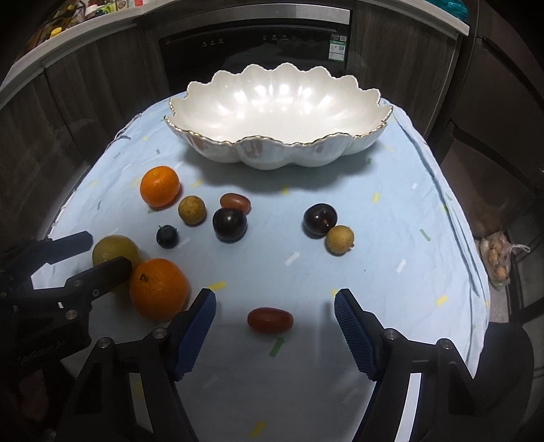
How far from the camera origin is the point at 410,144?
0.845ft

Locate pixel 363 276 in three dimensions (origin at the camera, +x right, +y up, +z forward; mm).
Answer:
(71, -34, 155)

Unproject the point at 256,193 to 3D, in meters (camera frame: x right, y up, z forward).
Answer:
(-0.018, 0.040, 0.205)

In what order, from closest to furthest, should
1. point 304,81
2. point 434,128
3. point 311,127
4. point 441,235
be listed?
1. point 441,235
2. point 311,127
3. point 304,81
4. point 434,128

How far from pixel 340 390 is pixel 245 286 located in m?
0.106

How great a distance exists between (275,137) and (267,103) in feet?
0.368

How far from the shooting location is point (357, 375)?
0.114m

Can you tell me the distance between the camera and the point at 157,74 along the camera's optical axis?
0.486 meters

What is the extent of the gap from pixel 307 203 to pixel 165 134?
0.262 meters

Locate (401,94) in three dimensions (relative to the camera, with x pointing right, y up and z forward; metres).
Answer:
(0.380, 0.423, 0.440)

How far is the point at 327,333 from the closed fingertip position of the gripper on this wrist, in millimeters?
49

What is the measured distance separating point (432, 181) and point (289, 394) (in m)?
0.285

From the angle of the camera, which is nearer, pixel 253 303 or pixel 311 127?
pixel 253 303

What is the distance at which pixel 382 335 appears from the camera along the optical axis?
0.066 meters

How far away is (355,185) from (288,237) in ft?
0.322

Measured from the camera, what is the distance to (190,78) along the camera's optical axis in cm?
51.8

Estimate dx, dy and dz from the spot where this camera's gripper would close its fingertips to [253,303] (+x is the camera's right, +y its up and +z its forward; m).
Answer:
(-0.017, -0.014, 0.017)

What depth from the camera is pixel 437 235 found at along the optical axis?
170mm

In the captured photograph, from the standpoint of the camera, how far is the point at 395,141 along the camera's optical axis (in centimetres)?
25.8

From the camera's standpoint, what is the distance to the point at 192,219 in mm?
176

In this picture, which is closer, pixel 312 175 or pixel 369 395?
pixel 369 395

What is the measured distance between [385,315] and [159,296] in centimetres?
16.3

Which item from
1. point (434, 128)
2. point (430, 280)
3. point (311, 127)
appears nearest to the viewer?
point (430, 280)

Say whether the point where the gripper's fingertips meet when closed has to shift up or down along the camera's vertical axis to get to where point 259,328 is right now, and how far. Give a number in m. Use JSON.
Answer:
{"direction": "down", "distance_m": 0.026}

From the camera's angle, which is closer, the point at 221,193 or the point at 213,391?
the point at 213,391

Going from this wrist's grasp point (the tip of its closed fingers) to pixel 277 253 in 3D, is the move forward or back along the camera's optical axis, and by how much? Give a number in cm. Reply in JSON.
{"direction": "forward", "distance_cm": 4.0}

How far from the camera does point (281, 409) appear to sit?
10.4 centimetres
